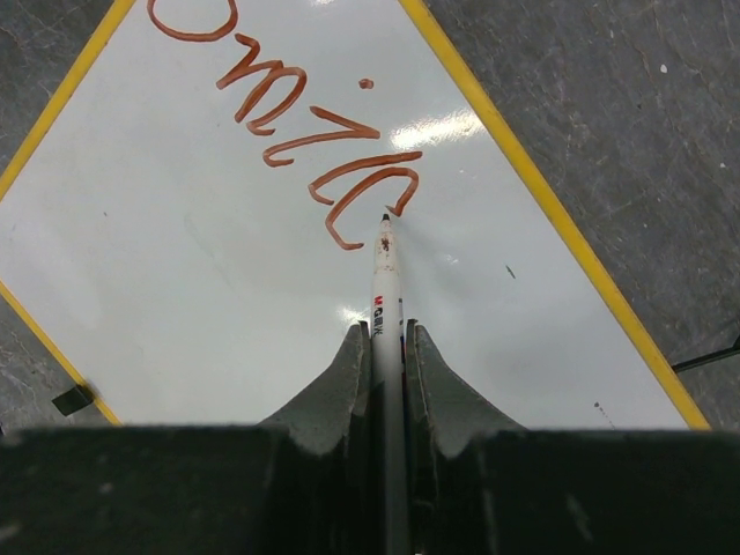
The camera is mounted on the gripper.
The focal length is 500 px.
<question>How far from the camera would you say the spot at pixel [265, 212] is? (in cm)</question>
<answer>21.3</answer>
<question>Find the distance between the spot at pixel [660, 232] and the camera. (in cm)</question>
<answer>40.1</answer>
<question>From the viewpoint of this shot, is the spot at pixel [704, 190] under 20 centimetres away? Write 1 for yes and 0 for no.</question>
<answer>0</answer>
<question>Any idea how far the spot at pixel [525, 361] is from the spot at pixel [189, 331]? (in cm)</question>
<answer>16.3</answer>
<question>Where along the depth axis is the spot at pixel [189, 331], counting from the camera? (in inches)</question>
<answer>10.0</answer>
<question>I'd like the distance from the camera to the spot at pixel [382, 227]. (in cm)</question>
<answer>18.8</answer>
